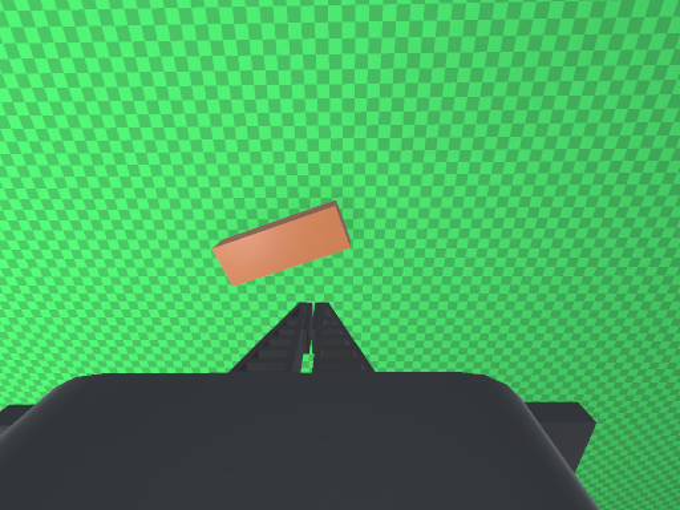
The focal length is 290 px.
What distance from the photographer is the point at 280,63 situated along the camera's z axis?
0.661 feet

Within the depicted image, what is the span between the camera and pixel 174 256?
25.9 cm

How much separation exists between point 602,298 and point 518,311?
7.4 centimetres

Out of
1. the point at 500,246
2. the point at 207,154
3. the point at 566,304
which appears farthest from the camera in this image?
the point at 566,304

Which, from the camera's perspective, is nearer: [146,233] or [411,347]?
[146,233]

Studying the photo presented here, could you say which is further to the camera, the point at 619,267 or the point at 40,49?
the point at 619,267

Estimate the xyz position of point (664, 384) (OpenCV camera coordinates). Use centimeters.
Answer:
(33.8, 13.5, 30.6)

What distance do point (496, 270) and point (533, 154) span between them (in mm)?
97

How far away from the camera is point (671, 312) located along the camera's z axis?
27.3 cm

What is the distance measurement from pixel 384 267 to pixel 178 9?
0.233 meters

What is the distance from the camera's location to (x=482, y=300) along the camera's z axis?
27.1 centimetres

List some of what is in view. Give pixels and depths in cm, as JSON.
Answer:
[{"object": "block", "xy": [283, 243], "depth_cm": 22.9}]

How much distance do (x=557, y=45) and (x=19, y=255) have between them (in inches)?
17.87

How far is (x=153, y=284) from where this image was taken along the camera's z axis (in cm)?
27.0

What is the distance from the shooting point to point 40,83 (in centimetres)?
20.8

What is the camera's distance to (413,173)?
0.749 feet

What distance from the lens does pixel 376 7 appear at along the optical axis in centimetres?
18.9

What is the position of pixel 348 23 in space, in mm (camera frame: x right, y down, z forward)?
(6, -151, 192)
